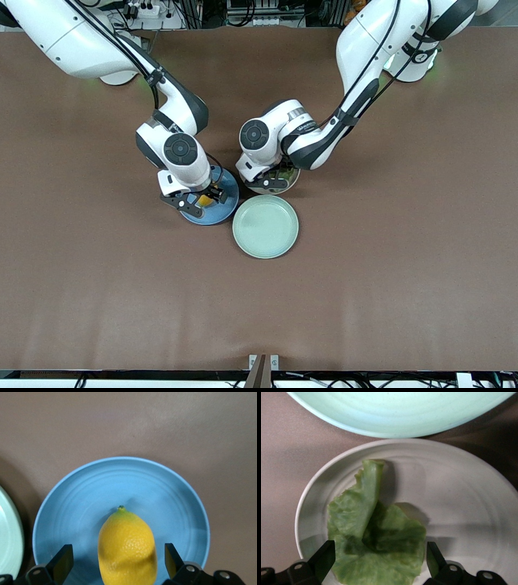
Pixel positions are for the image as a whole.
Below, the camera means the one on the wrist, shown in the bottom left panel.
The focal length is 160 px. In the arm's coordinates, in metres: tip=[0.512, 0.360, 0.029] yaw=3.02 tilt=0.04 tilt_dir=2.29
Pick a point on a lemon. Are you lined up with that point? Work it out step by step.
Lemon: pixel (127, 546)
Going straight down, the gripper lands at: (119, 545)
Error right in the image ~ 0.008 m
Error up in the image ~ 0.013 m
Image right, in the arm's axes = (cos(yaw), sin(yaw)) = (cos(3.02), sin(3.02)) = (-0.993, 0.121)
Image up, in the arm's axes = (-sin(yaw), cos(yaw)) = (-0.121, -0.993)
Move = error right * image right + error up * image up = 0.008 * (-0.993, 0.121) + 0.013 * (-0.121, -0.993) = (-0.010, -0.012) m
Goal = tip + move = (0.512, 0.360) + (-0.010, -0.012) = (0.502, 0.348) m
Length of the move = sqrt((-0.010)**2 + (-0.012)**2) = 0.016 m
Lined up (within 0.02 m)? 0.016 < 0.02, so yes
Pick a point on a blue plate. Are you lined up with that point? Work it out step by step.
Blue plate: pixel (72, 496)
Going straight down, the gripper lands at: (119, 545)
Error right in the image ~ -0.049 m
Error up in the image ~ 0.050 m
Image right, in the arm's axes = (cos(yaw), sin(yaw)) = (cos(3.02), sin(3.02)) = (-0.993, 0.121)
Image up, in the arm's axes = (-sin(yaw), cos(yaw)) = (-0.121, -0.993)
Move = error right * image right + error up * image up = -0.049 * (-0.993, 0.121) + 0.050 * (-0.121, -0.993) = (0.043, -0.056) m
Goal = tip + move = (0.512, 0.360) + (0.043, -0.056) = (0.555, 0.304) m
Length of the move = sqrt(0.043**2 + (-0.056)**2) = 0.071 m
Lined up (within 0.02 m)? 0.071 >= 0.02, so no
